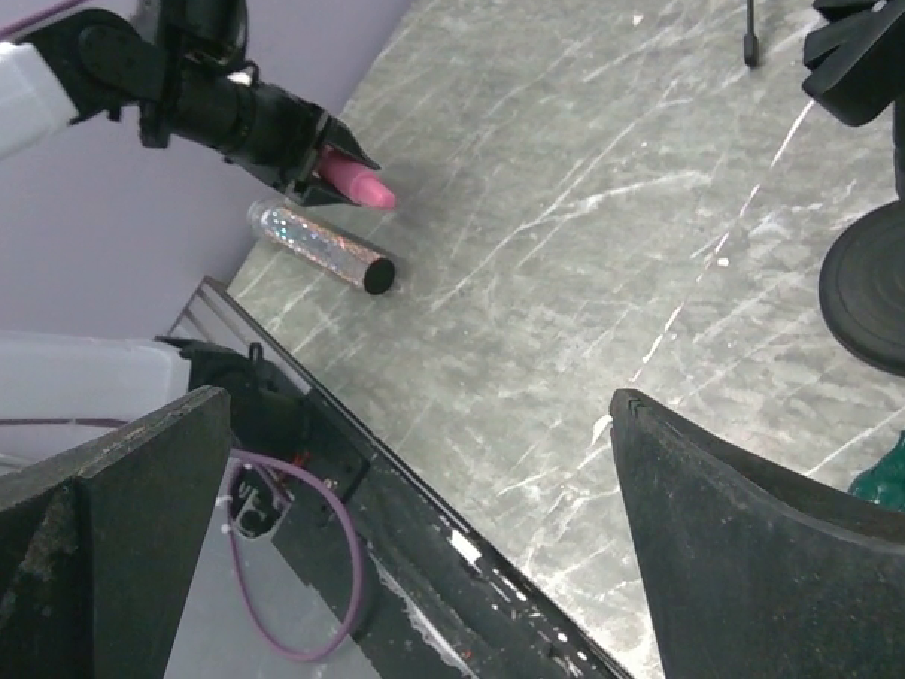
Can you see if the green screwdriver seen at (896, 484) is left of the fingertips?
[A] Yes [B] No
[B]
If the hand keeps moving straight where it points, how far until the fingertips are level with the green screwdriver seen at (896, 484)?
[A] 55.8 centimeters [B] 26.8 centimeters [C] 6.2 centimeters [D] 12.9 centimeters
[C]
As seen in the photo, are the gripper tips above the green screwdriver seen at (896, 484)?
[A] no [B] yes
[B]
